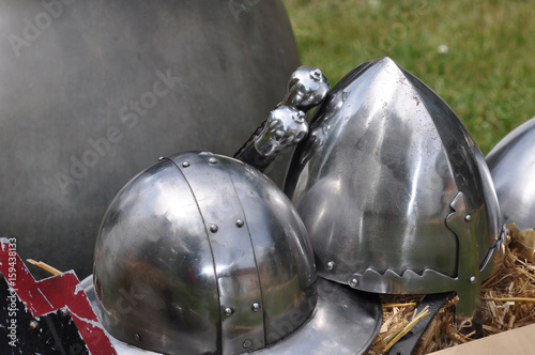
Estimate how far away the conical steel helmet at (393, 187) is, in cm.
154.0
